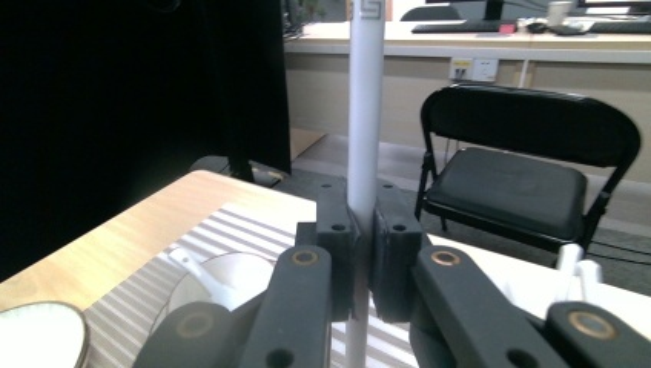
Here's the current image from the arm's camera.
For this image, determine the depth of the spot at (573, 65).

About 114.3 centimeters.

What's the z-distance of the white stick seen at (366, 115) from the camera?

About 7.9 centimeters.

Do you think the spot at (389, 273) or the spot at (284, 72) is closer to the camera?

The spot at (389, 273).

